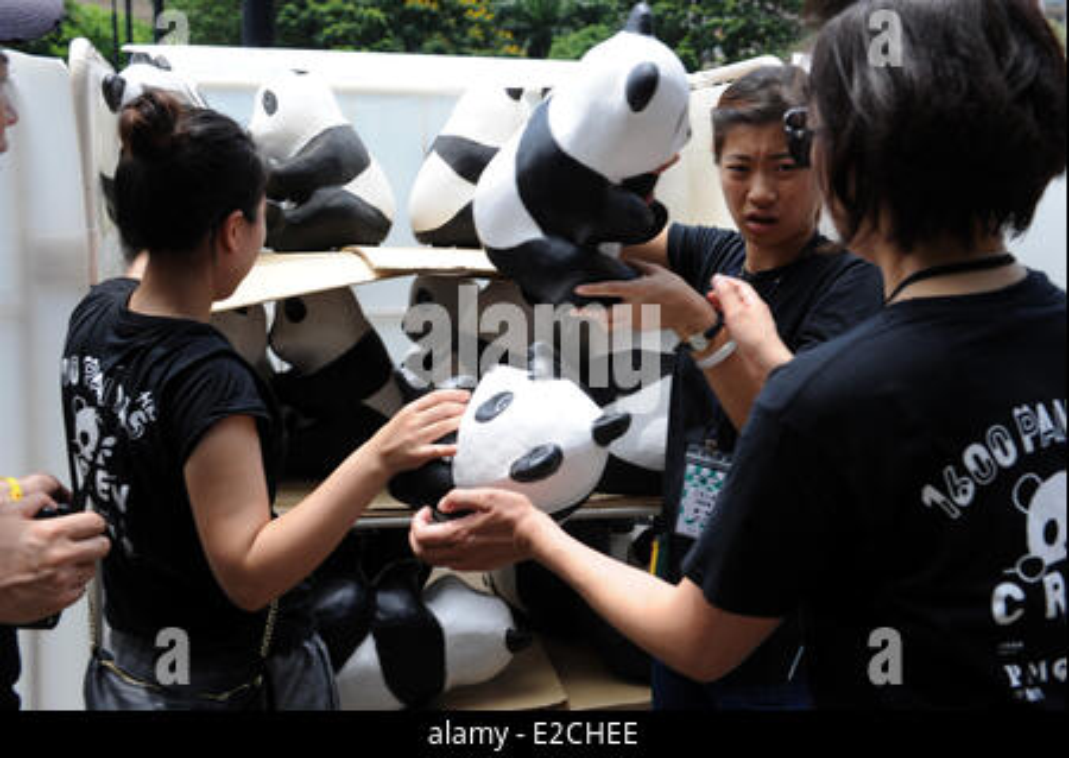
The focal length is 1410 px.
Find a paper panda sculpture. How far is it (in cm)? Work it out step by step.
Position in the image: (528, 440)
Edge pixels: (393, 488), (625, 414)
Size in pixels = sqrt((625 - 393)^2 + (488 - 414)^2) = 244 px
Actual size ≈ 28.3 cm
Distance from the camera = focal length * actual size / size in pixels = 1410 * 28.3 / 244 = 163.5 cm
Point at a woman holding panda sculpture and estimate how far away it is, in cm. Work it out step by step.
Position in the image: (711, 357)
Edge pixels: (706, 704), (768, 67)
Size in pixels = sqrt((768 - 706)^2 + (704 - 67)^2) = 640 px
Actual size ≈ 81.6 cm
Distance from the camera = focal length * actual size / size in pixels = 1410 * 81.6 / 640 = 179.8 cm
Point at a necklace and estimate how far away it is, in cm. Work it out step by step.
Position in the image: (953, 269)
Edge pixels: (884, 300), (1010, 255)
Size in pixels = sqrt((1010 - 884)^2 + (300 - 255)^2) = 134 px
Actual size ≈ 12.4 cm
Distance from the camera = focal length * actual size / size in pixels = 1410 * 12.4 / 134 = 130.5 cm
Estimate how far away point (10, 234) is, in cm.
214.4
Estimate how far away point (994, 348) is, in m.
1.264
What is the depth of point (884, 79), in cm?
127.5
